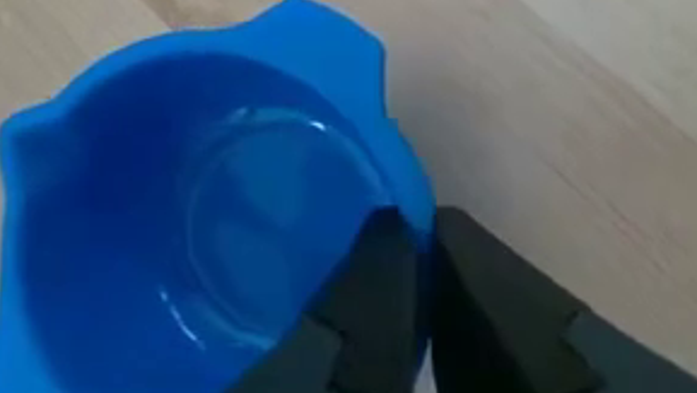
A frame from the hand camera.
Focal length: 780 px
> What distance is the spot at column 676, row 143 from the camera at?
roughly 12.3 cm
> How far does the spot at column 201, row 196 lie from the point of view of this shot?
roughly 13.3 cm
> checking depth order, the spot at column 360, row 268 or the spot at column 444, row 126 nearer the camera?
the spot at column 360, row 268
> Along the camera's depth axis, how much farther is the spot at column 681, row 194 than the spot at column 413, row 326?
roughly 5.1 cm
> I want to know how far the spot at column 124, row 172 is from the camera.
roughly 12.6 cm
